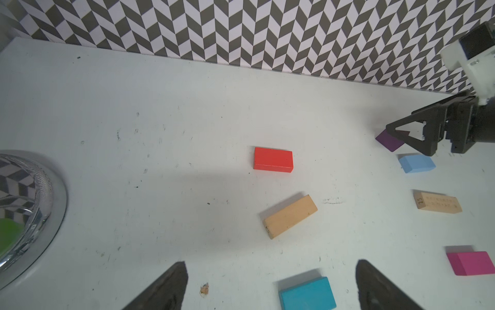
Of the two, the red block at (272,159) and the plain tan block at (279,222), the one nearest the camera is the plain tan block.
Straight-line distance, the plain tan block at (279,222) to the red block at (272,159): 9 centimetres.
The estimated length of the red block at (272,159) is 6 centimetres.
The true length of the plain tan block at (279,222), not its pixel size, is 8 centimetres.
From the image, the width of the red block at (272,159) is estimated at 3 centimetres.
